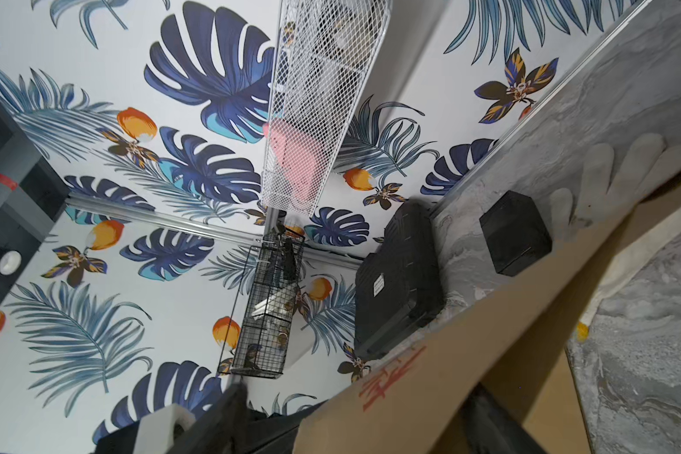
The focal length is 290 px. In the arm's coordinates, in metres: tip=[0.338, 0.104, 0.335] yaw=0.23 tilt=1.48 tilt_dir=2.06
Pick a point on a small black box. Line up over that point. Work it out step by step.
Small black box: pixel (518, 238)
Where the gripper would land: right of the picture
Offset right in the picture: about -0.088 m
Offset up in the picture: about 0.264 m
Picture right, in the arm's axes = (cos(yaw), sin(yaw)) = (cos(0.23), sin(0.23)) = (0.974, 0.228)
Picture up, in the arm's axes = (-sin(yaw), cos(yaw)) = (-0.228, 0.974)
Move = offset right * picture right + offset up * picture up = -0.088 * (0.974, 0.228) + 0.264 * (-0.228, 0.974) = (-0.146, 0.237) m
New position = tip + move = (0.338, 0.104) + (-0.146, 0.237) = (0.192, 0.341) m
Distance to move = sqrt((-0.146)^2 + 0.237^2) = 0.278 m
Lined up already (within 0.02 m)? 0.278 >= 0.02, so no
